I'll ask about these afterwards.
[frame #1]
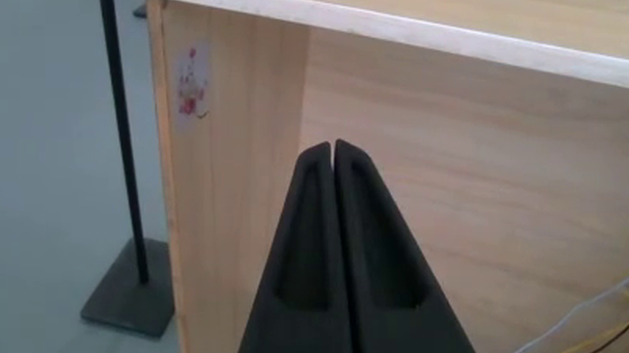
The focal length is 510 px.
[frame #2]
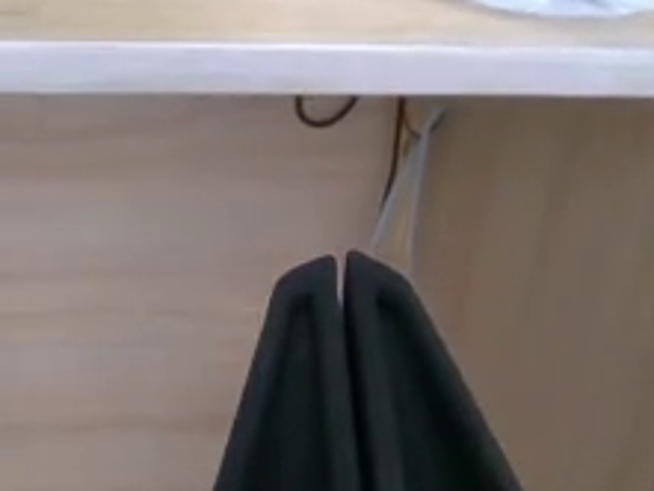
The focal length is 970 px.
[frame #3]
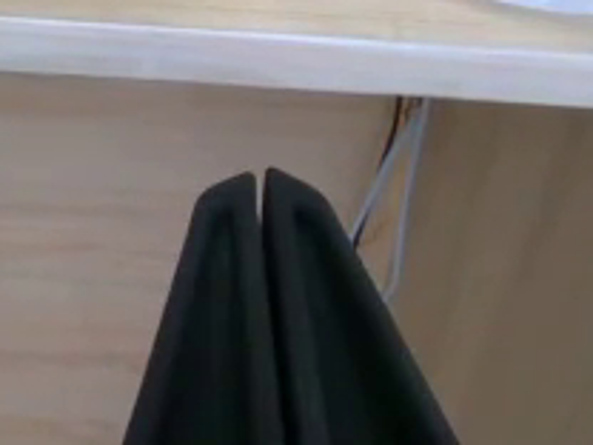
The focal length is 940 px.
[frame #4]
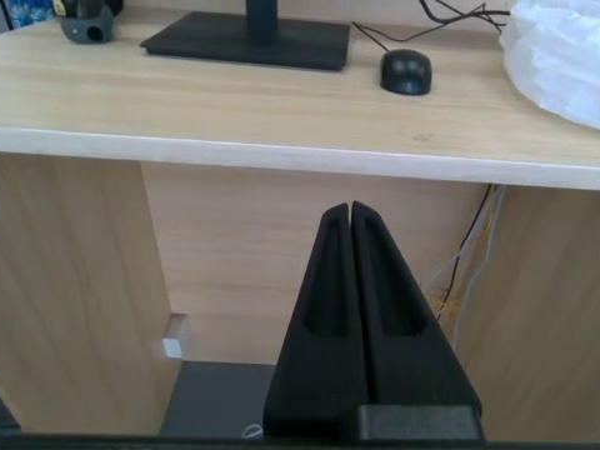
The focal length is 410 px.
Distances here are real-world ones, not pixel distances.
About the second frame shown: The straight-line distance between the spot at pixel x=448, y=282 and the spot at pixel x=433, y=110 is 148 mm.
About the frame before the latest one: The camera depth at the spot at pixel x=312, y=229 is 105 mm.
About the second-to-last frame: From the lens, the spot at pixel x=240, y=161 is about 861 mm away.
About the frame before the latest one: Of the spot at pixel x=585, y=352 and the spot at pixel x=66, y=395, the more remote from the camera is the spot at pixel x=66, y=395.
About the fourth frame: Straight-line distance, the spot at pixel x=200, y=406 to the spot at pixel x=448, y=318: 697 mm.
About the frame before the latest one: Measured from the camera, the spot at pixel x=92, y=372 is 1007 mm away.
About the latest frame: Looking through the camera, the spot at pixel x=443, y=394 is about 64 mm away.
